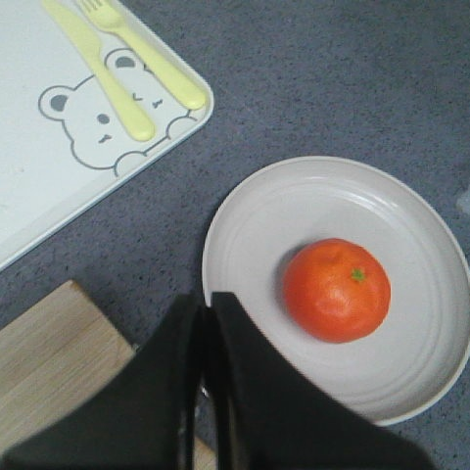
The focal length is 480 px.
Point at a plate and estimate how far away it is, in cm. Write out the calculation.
Pixel: (389, 374)
Endpoints: (234, 190), (465, 363)
Size in pixels = √((465 - 234)² + (363 - 190)²) = 289 px
Real size ≈ 20.2 cm
Distance = focal length · real size / size in pixels = 480 · 20.2 / 289 = 33.6 cm
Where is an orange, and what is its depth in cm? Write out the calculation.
Pixel: (336, 286)
Endpoints: (301, 325), (371, 255)
Size in pixels = √((371 - 301)² + (325 - 255)²) = 99 px
Real size ≈ 6.6 cm
Distance = focal length · real size / size in pixels = 480 · 6.6 / 99 = 32.0 cm
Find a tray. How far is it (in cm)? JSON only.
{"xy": [1, 112], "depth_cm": 38.7}
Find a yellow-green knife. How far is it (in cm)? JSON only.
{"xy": [134, 117], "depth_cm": 39.2}
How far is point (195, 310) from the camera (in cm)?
11.1
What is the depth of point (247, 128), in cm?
41.6
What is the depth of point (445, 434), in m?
0.336
